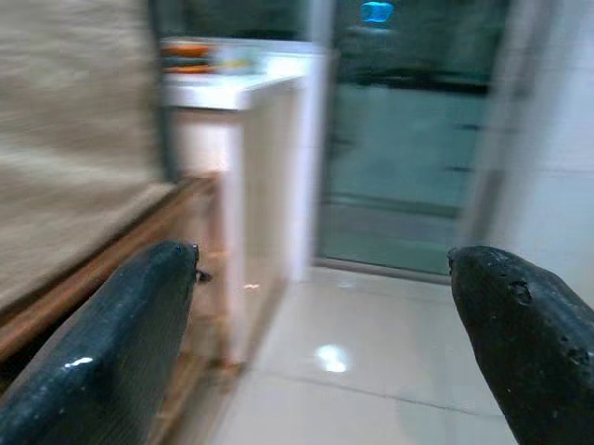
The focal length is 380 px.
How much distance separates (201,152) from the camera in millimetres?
778

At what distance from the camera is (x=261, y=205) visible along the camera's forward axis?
3.119 ft

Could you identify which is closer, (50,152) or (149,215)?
(50,152)

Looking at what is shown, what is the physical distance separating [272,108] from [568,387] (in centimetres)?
90.0

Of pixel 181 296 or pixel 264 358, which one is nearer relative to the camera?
pixel 181 296

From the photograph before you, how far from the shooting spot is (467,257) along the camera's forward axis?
0.301 feet

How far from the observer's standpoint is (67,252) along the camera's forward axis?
0.396 meters

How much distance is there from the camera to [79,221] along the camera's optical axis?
40.9 centimetres

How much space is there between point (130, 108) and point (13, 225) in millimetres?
204

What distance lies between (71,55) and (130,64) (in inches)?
3.60

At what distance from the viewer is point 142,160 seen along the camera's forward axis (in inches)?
20.23

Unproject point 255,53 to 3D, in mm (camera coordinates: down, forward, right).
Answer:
(-455, 1030, -113)

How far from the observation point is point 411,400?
93.7 centimetres

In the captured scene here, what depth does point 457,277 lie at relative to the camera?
97 millimetres

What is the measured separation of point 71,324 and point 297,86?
3.521 ft

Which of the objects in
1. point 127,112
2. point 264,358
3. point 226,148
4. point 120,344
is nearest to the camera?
point 120,344

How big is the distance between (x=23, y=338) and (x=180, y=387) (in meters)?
0.494

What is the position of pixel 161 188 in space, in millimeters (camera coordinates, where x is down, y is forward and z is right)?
(-45, 561, -203)

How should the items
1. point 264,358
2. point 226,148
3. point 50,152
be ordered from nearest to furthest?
point 50,152 < point 226,148 < point 264,358

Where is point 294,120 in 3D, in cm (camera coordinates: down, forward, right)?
(-29.2, 112.2, -0.6)

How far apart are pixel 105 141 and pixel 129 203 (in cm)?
8.7

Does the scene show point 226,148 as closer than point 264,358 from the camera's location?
Yes

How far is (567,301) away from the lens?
0.067 meters
